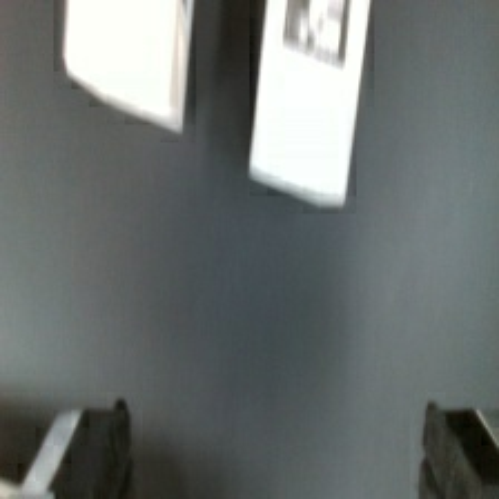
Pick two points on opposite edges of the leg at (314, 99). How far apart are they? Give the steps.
Real size ≈ 3.0 cm
Edges: (257, 92), (356, 105)
Size in the image = √((356 − 257)² + (105 − 92)²) = 100 px
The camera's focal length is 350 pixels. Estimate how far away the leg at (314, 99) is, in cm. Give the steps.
Depth = focal length × real size / size in the image = 350 × 3.0 / 100 = 10.5 cm
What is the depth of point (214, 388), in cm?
14.2
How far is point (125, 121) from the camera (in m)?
0.134
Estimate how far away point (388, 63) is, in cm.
13.8
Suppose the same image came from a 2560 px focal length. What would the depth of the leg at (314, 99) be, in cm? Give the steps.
Depth = focal length × real size / size in the image = 2560 × 3.0 / 100 = 76.8 cm
